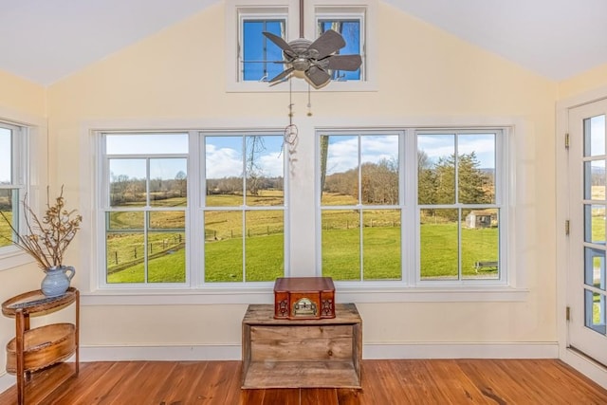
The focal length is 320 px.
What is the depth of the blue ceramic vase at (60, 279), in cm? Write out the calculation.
Edge pixels: (43, 295), (74, 267)
Physical size: about 31.4 cm
Size in the image = sqrt((74 - 43)^2 + (295 - 267)^2) = 42 px
Depth = focal length * physical size / size in the image = 320 * 31.4 / 42 = 239.2 cm
